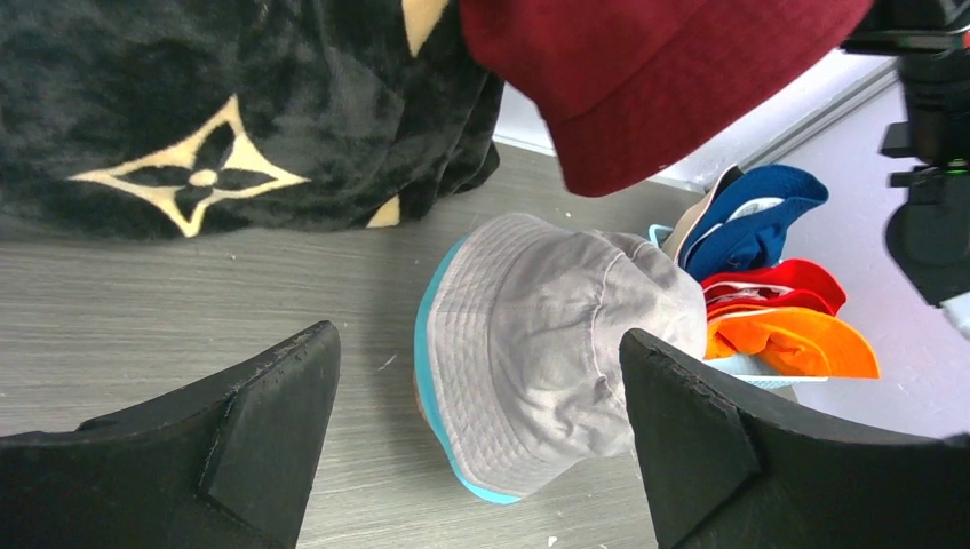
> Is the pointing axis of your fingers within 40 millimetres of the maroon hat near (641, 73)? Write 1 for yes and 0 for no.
0
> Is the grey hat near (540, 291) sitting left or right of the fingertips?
right
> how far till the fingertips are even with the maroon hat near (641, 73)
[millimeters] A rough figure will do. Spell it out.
one hundred forty-three millimetres
